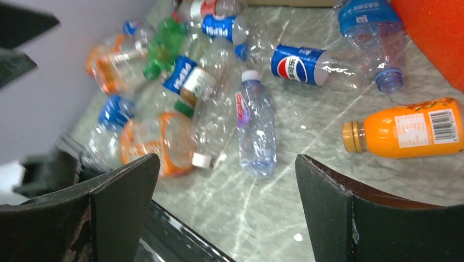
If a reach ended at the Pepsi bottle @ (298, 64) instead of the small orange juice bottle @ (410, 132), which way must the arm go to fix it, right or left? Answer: right
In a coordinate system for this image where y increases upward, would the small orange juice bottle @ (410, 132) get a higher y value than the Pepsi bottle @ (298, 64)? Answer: no
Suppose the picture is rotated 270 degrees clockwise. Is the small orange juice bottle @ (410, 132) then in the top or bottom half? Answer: top
